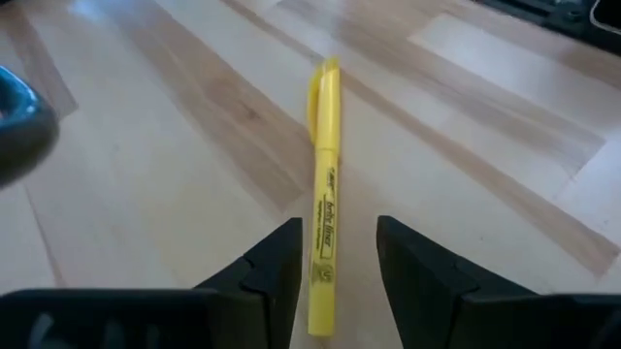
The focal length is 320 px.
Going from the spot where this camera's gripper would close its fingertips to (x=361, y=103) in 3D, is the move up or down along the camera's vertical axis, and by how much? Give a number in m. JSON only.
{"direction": "up", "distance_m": 0.058}

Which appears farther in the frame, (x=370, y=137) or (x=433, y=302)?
(x=370, y=137)

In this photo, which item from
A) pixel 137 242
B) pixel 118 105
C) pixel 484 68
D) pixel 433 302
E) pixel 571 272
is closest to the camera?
pixel 433 302

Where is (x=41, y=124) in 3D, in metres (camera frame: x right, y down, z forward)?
(-0.171, -0.034, 0.196)

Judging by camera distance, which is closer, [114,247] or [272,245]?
[272,245]

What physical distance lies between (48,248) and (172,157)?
0.231ft

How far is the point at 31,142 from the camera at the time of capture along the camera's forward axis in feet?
0.623

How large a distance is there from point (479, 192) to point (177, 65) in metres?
0.195

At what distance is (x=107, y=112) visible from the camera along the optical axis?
0.193m

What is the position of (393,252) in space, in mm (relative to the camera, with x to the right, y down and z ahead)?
(23, 21, 88)

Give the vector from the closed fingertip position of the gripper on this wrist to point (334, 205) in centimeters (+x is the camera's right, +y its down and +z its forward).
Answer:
(-0.1, -0.8, 2.2)

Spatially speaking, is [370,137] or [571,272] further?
[370,137]

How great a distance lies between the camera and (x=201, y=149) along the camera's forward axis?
0.166 m

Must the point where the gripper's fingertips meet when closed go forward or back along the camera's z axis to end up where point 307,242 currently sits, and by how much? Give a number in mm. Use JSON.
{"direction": "forward", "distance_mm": 20}

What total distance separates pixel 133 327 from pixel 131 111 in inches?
7.40

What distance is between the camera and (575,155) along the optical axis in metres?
0.132

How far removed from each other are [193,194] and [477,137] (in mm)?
136

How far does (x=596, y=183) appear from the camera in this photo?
124 millimetres

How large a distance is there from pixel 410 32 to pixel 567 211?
0.419 ft

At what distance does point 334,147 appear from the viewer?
144mm

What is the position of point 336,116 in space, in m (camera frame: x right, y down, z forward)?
(0.011, -0.030, 0.154)

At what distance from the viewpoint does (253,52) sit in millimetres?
202

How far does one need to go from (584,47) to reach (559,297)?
0.613 ft

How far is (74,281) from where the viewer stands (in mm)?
137

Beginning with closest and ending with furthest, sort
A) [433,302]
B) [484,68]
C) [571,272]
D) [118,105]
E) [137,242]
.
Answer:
[433,302], [571,272], [137,242], [484,68], [118,105]

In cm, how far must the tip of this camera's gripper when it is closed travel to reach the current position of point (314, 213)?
2.3

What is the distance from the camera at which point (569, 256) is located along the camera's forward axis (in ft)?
0.368
